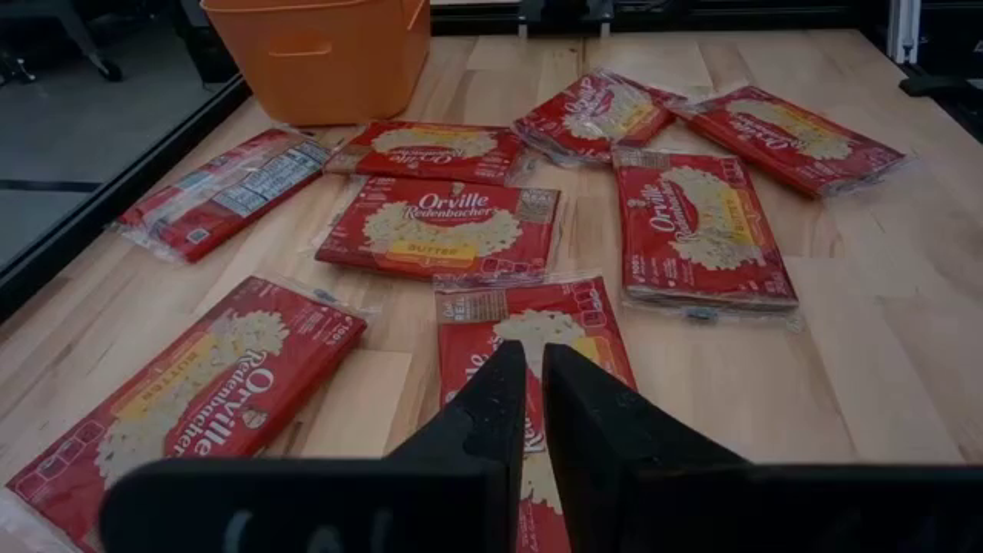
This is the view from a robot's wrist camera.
whats the distance gripper tips -> the red popcorn bag at pixel <200, 209>
Give it in meters. A rough figure will do.
0.39 m.
